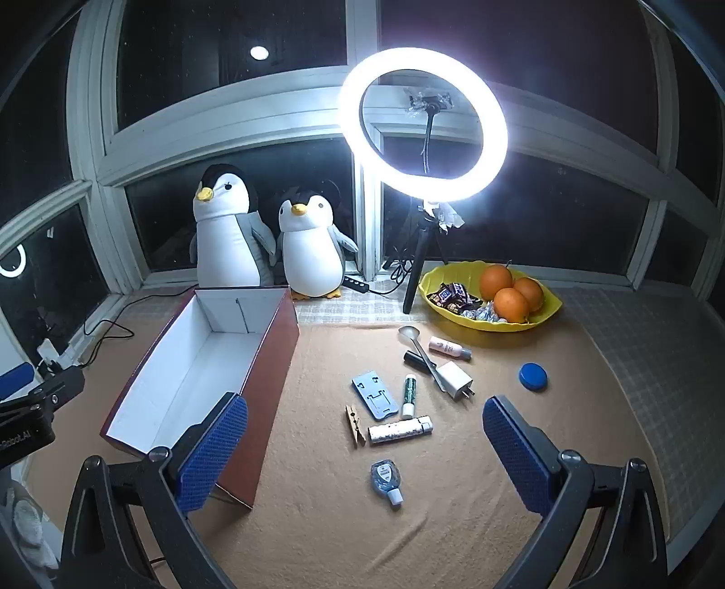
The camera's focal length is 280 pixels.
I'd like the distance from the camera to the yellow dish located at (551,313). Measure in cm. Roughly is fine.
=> 47
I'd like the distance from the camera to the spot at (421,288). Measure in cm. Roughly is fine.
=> 49
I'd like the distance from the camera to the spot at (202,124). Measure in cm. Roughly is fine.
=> 39
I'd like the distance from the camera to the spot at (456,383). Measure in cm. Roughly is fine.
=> 37
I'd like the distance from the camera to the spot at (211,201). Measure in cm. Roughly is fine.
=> 44
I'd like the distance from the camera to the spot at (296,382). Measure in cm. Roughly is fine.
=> 41
